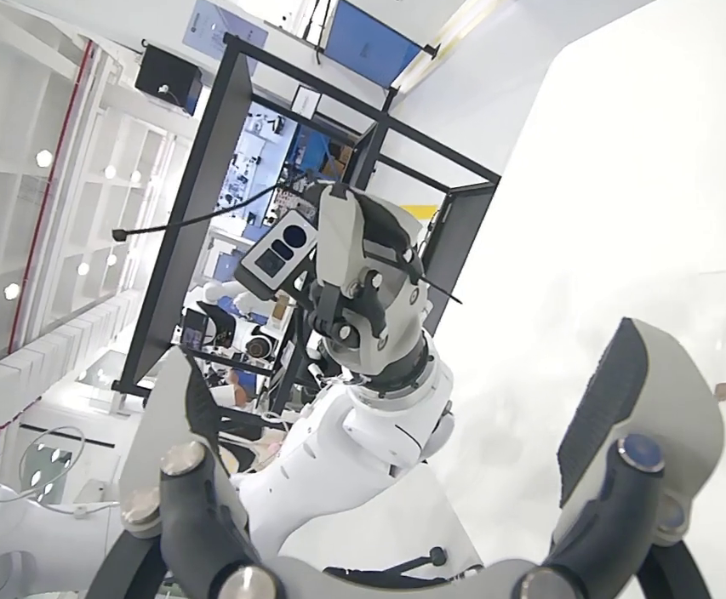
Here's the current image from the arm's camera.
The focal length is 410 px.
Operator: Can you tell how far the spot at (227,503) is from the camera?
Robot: about 0.08 m
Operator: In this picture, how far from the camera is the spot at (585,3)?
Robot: about 1.68 m
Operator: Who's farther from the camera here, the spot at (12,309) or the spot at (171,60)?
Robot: the spot at (12,309)
